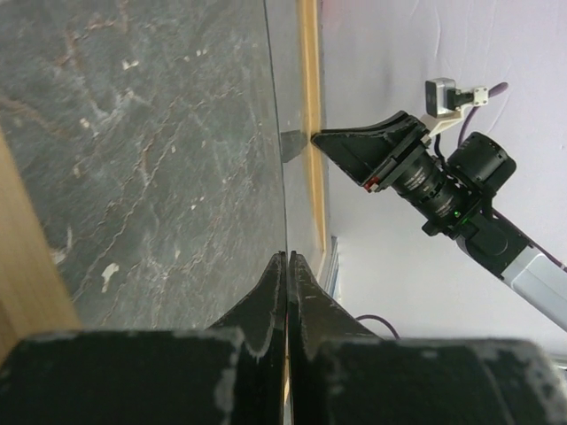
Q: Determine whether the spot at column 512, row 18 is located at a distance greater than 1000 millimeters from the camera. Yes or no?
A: no
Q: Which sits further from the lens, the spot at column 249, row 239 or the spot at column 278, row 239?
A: spot at column 278, row 239
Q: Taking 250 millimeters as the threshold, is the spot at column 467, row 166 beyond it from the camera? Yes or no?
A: yes
